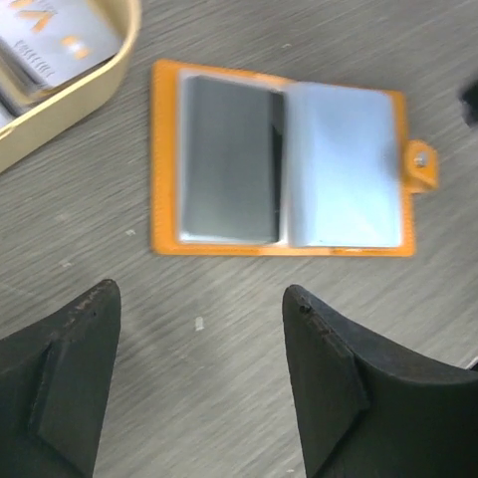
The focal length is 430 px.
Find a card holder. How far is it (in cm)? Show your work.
Position in the image: (290, 168)
Edge pixels: (293, 254), (295, 82)
Size in the image = sqrt((295 - 293)^2 + (254 - 82)^2) = 172 px
Real size ≈ 9.9 cm
Distance = focal length * real size / size in the image = 430 * 9.9 / 172 = 24.8 cm
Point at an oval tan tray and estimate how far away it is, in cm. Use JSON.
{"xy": [9, 144], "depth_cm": 17.6}
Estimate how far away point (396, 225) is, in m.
0.251
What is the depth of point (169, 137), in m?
0.225
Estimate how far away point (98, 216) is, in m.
0.213
